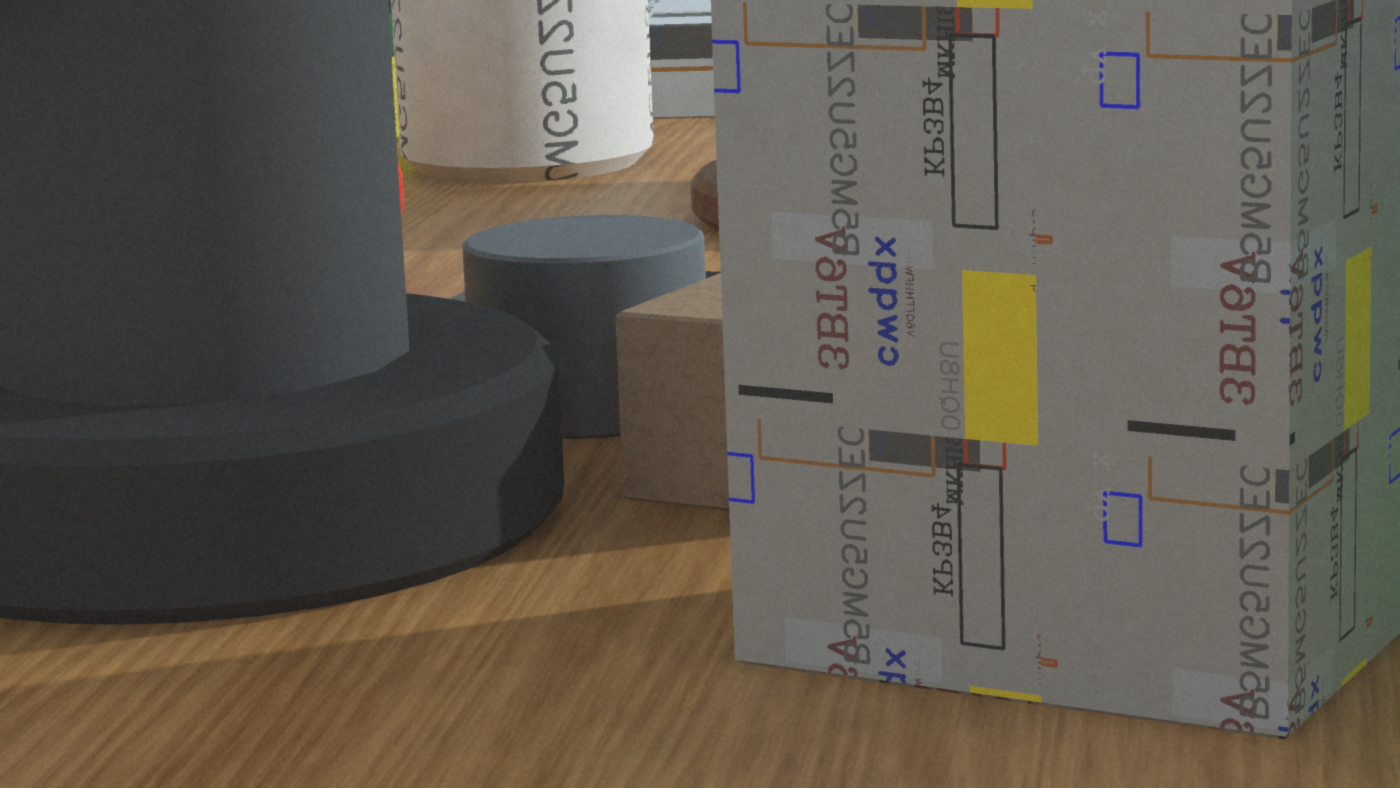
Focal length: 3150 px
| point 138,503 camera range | 0.567 metres |
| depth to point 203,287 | 0.588 metres |
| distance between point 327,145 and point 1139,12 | 0.182 metres |
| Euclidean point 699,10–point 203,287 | 0.636 metres |
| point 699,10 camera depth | 1.205 metres |
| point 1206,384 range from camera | 0.486 metres |
